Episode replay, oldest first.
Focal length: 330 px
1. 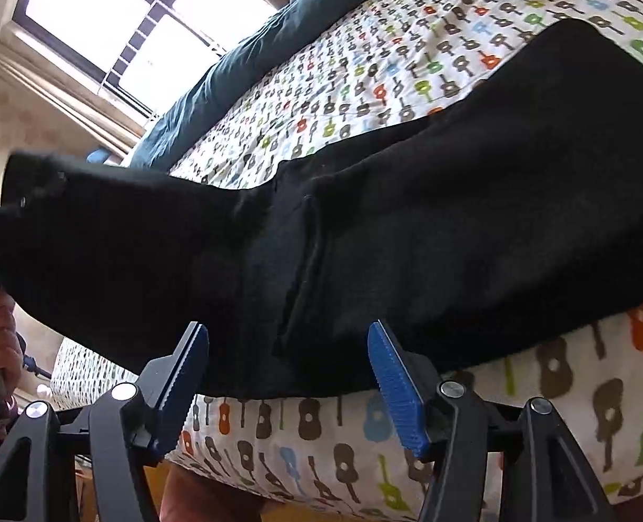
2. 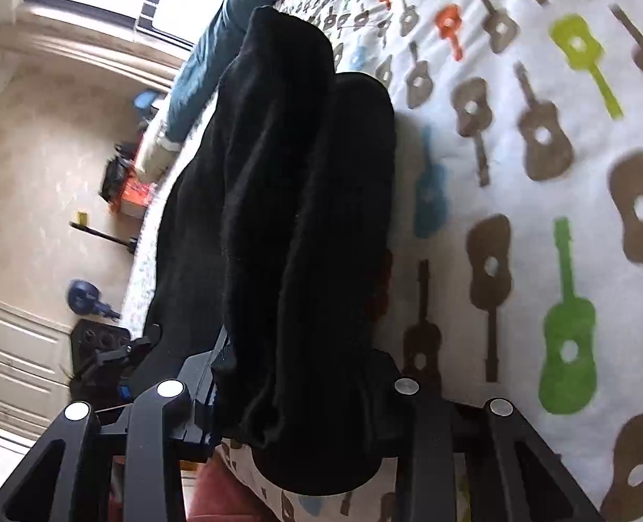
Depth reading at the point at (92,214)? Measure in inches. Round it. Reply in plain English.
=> Somewhere near 76 in.
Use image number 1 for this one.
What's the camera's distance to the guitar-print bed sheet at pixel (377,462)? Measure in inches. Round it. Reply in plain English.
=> About 6 in.
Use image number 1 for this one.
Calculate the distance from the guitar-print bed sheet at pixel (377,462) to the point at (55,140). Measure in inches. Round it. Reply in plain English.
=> approx 115 in
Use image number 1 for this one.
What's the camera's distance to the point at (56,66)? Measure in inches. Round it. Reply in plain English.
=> Approximately 52 in.
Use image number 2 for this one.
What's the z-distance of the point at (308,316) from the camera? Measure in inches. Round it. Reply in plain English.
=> The point at (308,316) sits about 3 in away.
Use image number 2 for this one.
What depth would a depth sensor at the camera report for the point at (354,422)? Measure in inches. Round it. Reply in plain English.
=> It's about 3 in away.
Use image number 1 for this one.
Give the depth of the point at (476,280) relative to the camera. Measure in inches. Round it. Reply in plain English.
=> Looks like 5 in.
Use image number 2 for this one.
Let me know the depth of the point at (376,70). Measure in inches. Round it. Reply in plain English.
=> Depth: 6 in.
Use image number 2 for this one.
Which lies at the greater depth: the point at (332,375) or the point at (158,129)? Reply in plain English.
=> That's the point at (158,129).
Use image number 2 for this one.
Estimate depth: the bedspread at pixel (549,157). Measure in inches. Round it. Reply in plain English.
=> Somewhere near 3 in.
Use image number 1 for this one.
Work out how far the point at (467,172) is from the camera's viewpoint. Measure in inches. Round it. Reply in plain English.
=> 6 in, roughly.
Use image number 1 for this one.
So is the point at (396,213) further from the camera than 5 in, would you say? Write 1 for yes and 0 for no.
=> 1
